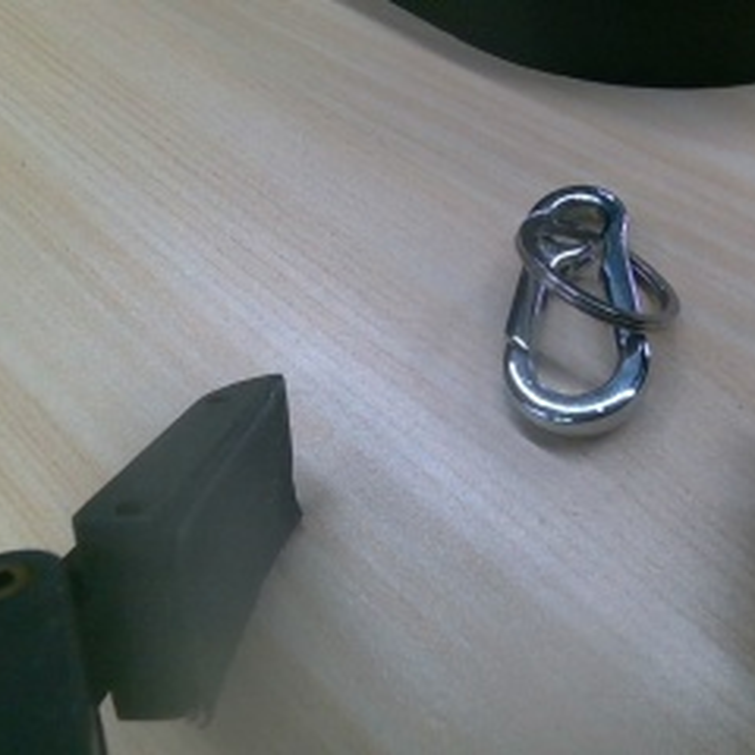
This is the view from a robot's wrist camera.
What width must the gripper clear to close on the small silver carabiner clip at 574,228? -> My estimate is 0.027 m.
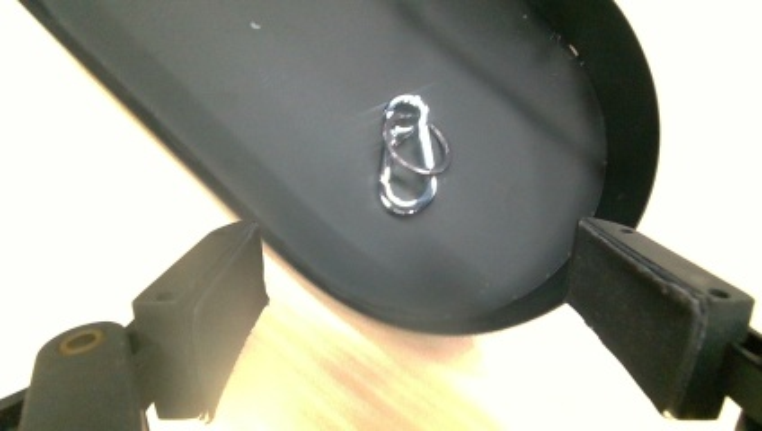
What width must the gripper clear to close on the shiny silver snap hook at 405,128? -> My estimate is 0.028 m.
